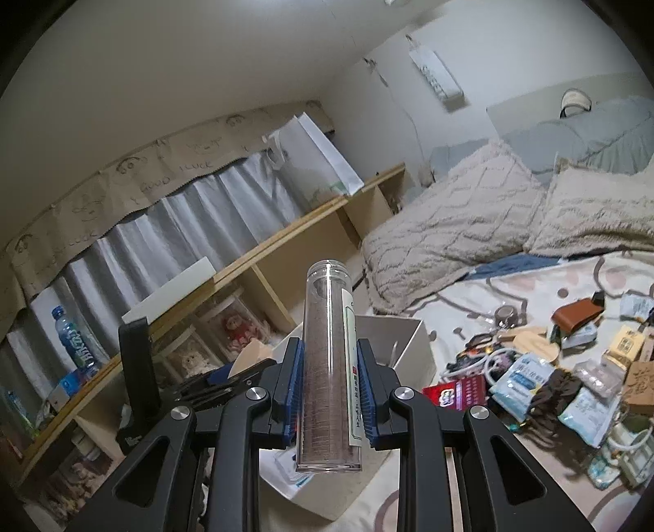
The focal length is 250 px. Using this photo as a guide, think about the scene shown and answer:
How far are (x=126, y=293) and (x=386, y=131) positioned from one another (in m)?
1.429

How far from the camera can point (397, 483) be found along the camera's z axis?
0.781 ft

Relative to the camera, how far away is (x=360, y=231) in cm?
127.4

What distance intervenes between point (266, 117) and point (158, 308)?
1087mm

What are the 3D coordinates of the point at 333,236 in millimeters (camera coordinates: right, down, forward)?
(20, -219, 1206)

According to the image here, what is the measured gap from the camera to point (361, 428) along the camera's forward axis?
0.085m

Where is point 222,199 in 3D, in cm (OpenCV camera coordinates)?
(-44.4, -34.1, 94.2)

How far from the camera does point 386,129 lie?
117.5 cm

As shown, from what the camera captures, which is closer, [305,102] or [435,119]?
[435,119]

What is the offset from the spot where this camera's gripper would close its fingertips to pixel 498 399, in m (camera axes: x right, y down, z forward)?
(0.212, 0.112, 0.112)

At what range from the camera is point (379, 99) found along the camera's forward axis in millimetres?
1074

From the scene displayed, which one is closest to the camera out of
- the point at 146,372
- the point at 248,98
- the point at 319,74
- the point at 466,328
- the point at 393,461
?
the point at 146,372

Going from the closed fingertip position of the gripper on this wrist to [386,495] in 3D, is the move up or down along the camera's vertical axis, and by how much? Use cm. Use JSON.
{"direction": "down", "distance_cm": 23.1}

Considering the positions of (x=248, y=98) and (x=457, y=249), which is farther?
(x=248, y=98)

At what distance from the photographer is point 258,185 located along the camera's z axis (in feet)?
3.416

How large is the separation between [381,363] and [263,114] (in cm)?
125.8

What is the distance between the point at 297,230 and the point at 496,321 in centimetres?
61.7

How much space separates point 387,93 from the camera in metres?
1.026

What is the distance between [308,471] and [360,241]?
1.278m

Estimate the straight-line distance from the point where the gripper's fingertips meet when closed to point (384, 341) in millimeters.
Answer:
330

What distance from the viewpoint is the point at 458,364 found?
0.321 m

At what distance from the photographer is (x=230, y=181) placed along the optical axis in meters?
0.972

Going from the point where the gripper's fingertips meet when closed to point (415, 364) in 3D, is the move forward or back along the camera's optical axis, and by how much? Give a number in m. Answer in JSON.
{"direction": "forward", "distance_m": 0.203}

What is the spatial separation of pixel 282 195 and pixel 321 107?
749mm

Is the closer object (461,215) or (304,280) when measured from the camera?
(461,215)

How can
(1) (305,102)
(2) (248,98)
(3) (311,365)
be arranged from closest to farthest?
(3) (311,365) → (2) (248,98) → (1) (305,102)

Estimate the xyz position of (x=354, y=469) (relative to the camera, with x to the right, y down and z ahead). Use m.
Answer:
(0.010, 0.069, 0.075)
